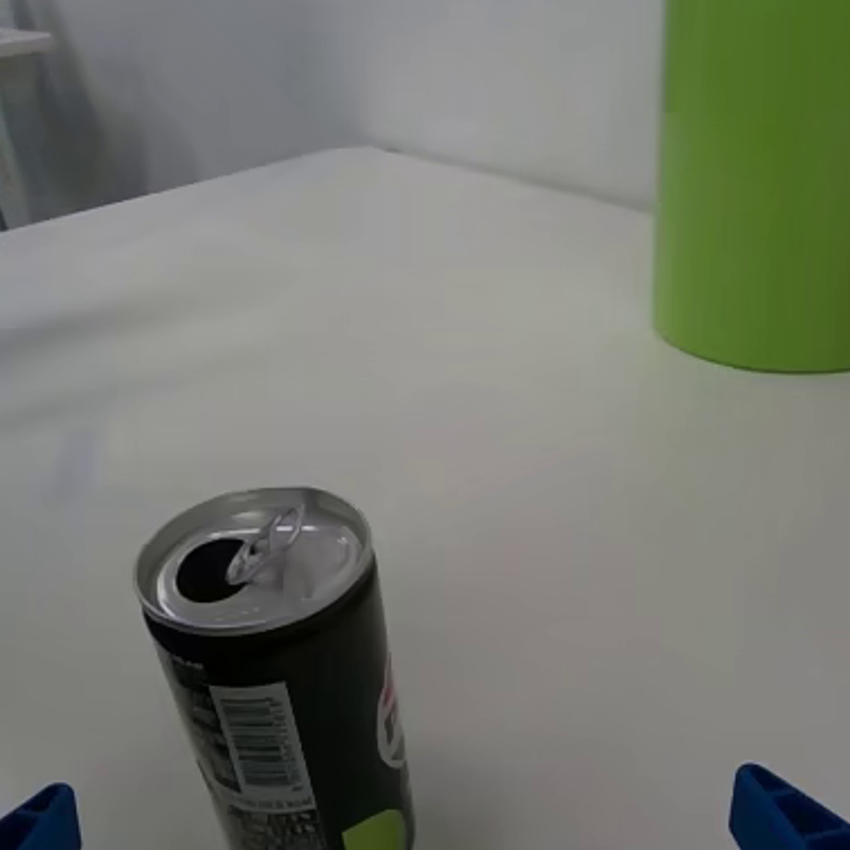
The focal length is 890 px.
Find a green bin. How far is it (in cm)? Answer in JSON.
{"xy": [803, 131], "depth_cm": 39.0}
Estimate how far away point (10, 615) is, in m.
0.351
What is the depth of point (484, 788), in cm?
26.0
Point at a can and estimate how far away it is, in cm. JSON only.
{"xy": [273, 641], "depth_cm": 17.4}
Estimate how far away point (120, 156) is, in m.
1.711
